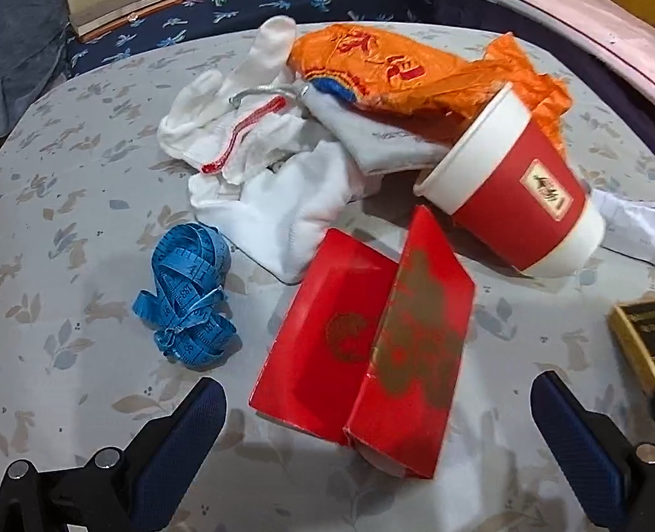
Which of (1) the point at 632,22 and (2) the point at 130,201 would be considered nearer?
(2) the point at 130,201

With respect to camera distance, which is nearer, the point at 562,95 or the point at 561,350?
the point at 561,350

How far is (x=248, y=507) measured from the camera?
0.405ft

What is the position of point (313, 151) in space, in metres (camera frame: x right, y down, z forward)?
(-0.008, -0.056, 0.179)

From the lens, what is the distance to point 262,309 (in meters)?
0.172

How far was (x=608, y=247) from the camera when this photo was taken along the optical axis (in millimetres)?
186

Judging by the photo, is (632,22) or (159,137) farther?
(632,22)

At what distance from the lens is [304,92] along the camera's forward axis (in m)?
0.187

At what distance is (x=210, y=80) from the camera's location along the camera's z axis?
0.607 feet

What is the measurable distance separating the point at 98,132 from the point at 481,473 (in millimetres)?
356

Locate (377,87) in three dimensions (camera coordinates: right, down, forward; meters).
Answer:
(0.023, -0.090, 0.173)

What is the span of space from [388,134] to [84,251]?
18.4cm

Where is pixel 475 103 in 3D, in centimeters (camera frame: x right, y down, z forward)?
(6.1, -7.0, 14.0)

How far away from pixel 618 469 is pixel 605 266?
6.79 inches

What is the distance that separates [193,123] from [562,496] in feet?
0.891

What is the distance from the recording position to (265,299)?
0.174 m

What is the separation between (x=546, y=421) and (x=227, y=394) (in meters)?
0.123

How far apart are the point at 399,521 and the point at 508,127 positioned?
0.556 ft

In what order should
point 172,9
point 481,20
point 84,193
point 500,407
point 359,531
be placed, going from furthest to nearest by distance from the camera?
point 481,20 > point 172,9 > point 84,193 > point 500,407 > point 359,531

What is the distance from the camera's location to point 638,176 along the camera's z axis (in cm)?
22.9

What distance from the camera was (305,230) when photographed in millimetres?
164

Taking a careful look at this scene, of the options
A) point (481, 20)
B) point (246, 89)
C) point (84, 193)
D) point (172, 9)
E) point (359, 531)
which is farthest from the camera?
point (481, 20)

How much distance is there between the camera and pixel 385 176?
0.216 m
